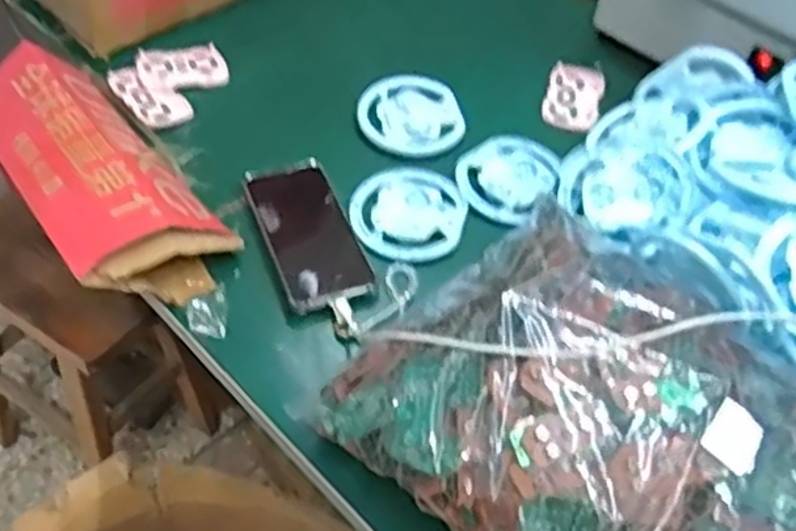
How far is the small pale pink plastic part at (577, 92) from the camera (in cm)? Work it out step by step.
Opposite edges: (580, 65), (565, 130)
Physical size ≈ 7.0 cm
Size in pixels = sqrt((580 - 565)^2 + (130 - 65)^2) = 67 px
Focal length ≈ 820 px
Depth = focal length * physical size / size in pixels = 820 * 7.0 / 67 = 85.7 cm
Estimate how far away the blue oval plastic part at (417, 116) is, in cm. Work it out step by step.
Opposite edges: (355, 116), (464, 116)
Physical size ≈ 10.9 cm
Size in pixels = 464 - 355 = 109 px
Depth = focal length * physical size / size in pixels = 820 * 10.9 / 109 = 82.0 cm
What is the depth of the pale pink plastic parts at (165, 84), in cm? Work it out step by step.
Opposite edges: (129, 109), (216, 47)
Physical size ≈ 11.0 cm
Size in pixels = sqrt((216 - 129)^2 + (109 - 47)^2) = 107 px
Depth = focal length * physical size / size in pixels = 820 * 11.0 / 107 = 84.3 cm
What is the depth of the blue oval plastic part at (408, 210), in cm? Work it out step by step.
Opposite edges: (348, 212), (468, 212)
Physical size ≈ 11.0 cm
Size in pixels = 468 - 348 = 120 px
Depth = focal length * physical size / size in pixels = 820 * 11.0 / 120 = 75.2 cm
